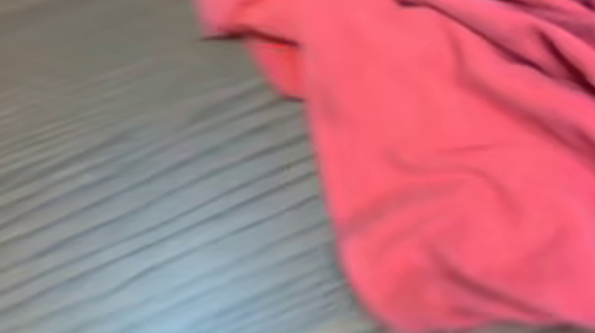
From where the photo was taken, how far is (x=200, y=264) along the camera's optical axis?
306 mm

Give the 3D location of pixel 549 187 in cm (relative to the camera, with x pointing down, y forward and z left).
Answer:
(0.9, 32.0, -10.4)

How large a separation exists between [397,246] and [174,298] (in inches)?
3.91

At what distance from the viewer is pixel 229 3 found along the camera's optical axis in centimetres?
34.8

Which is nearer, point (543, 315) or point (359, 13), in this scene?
point (543, 315)

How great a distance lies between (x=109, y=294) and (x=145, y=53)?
0.124 metres

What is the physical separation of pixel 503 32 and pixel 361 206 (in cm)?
9.9

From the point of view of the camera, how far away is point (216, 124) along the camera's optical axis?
1.082 ft

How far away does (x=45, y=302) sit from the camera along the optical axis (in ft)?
0.962

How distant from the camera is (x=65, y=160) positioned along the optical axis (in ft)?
1.040

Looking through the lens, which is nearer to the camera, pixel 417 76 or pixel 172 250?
pixel 172 250

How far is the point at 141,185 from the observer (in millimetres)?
316

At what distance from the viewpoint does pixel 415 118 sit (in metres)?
0.330

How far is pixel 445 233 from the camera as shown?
0.312 metres

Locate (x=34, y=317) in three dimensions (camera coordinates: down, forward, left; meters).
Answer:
(0.069, 0.291, 0.118)

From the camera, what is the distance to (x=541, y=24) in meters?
0.324

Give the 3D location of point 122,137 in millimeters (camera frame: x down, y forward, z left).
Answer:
(-14, 324, 86)

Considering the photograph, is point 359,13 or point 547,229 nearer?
point 547,229

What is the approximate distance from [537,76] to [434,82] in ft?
0.139

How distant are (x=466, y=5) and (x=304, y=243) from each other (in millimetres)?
129

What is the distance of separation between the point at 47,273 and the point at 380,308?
0.148 m
